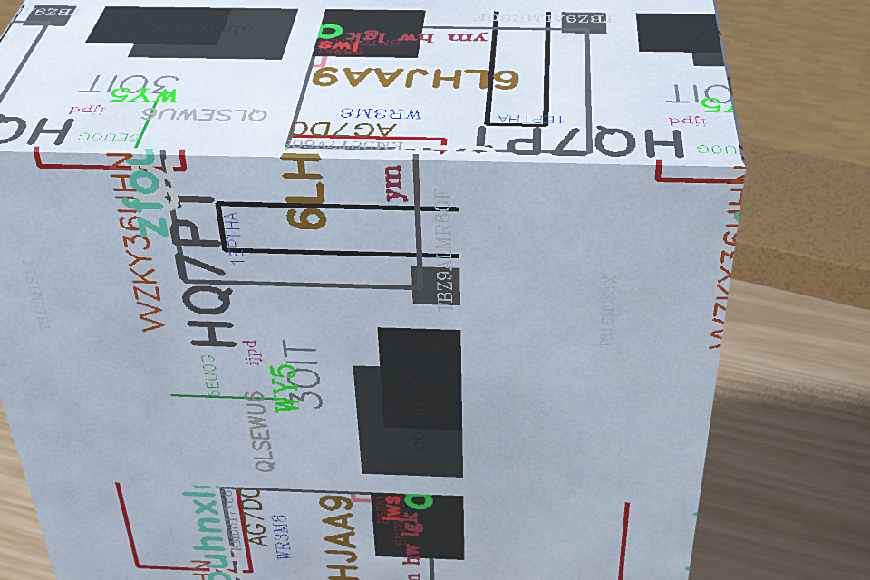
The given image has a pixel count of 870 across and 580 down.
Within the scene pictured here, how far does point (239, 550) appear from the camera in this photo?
12.86 inches

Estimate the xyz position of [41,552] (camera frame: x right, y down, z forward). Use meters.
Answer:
(-0.133, 0.089, 0.462)

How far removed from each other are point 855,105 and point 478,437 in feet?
7.651

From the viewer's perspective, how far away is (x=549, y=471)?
0.302 metres

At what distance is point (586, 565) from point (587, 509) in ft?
0.064

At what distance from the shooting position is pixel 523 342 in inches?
10.98

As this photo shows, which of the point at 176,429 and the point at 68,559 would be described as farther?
the point at 68,559

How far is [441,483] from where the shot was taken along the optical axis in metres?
0.307

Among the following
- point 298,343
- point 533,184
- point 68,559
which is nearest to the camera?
point 533,184

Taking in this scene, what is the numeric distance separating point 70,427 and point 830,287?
1.135ft

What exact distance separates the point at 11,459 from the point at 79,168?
0.266 m

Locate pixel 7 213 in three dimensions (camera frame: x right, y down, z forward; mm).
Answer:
(-84, -15, 268)

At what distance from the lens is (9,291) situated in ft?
0.921

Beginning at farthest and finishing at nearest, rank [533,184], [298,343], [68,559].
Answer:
[68,559], [298,343], [533,184]

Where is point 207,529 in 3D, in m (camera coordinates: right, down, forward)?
(-0.054, 0.057, 0.323)

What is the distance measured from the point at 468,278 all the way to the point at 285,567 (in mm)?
101

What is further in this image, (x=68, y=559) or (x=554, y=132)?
(x=68, y=559)

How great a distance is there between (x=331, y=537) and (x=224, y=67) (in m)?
0.113

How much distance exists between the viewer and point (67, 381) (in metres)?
0.296

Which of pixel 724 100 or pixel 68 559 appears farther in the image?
pixel 68 559

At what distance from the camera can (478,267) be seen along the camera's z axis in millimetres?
268

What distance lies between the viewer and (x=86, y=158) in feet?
0.848

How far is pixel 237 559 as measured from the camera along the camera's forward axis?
1.079 feet
